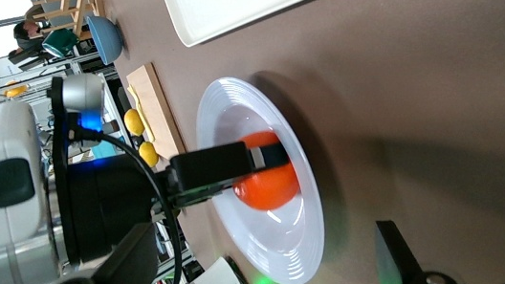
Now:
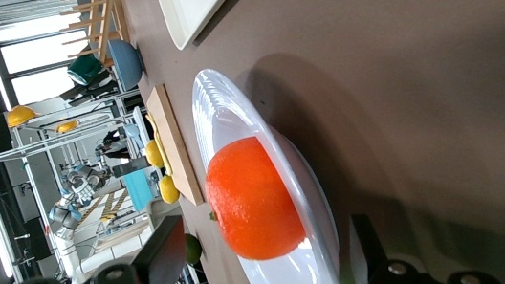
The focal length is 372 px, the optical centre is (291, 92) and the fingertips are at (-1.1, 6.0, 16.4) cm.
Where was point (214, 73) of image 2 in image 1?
[240, 82]
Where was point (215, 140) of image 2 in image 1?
[221, 123]
